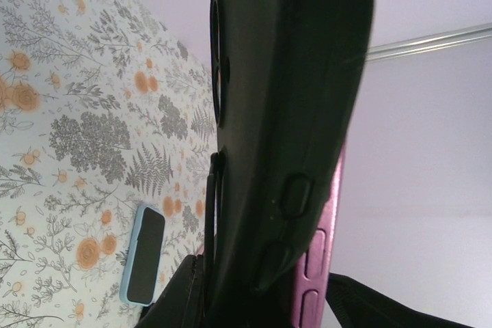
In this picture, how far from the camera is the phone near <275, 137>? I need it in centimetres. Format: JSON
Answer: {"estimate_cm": 4}
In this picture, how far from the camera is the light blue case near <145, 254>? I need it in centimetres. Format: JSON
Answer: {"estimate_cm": 47}
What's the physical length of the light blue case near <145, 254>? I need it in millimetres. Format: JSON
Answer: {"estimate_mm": 151}
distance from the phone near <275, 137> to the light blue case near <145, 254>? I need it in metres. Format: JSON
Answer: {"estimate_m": 0.47}
